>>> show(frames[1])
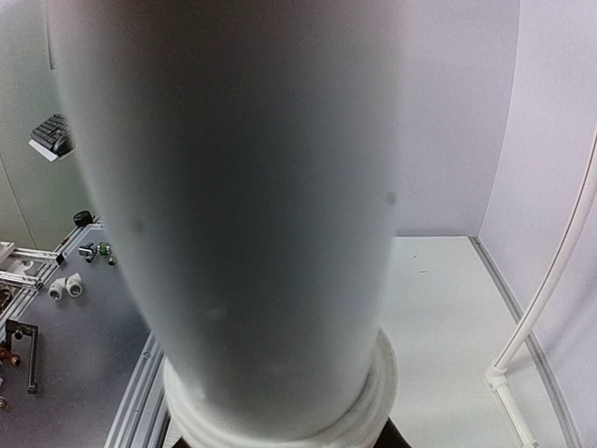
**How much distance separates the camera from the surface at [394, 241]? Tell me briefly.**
Looks like 87.6cm.

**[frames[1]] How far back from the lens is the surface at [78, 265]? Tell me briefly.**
About 78.5cm.

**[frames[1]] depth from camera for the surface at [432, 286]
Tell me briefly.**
About 71.6cm.

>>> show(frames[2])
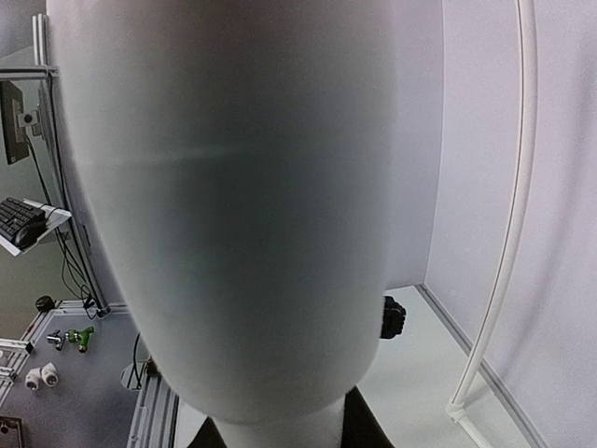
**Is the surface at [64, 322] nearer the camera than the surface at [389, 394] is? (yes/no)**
No

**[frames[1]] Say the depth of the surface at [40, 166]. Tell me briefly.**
Around 130.8cm.

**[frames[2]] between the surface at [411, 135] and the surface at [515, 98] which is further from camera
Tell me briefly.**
The surface at [411, 135], I'd say.

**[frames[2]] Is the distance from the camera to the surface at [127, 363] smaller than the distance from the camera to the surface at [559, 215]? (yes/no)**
No

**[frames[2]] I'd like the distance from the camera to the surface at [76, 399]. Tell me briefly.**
Around 57.2cm.

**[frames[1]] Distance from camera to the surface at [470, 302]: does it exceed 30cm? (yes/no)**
Yes

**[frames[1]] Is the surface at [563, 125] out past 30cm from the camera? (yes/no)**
Yes

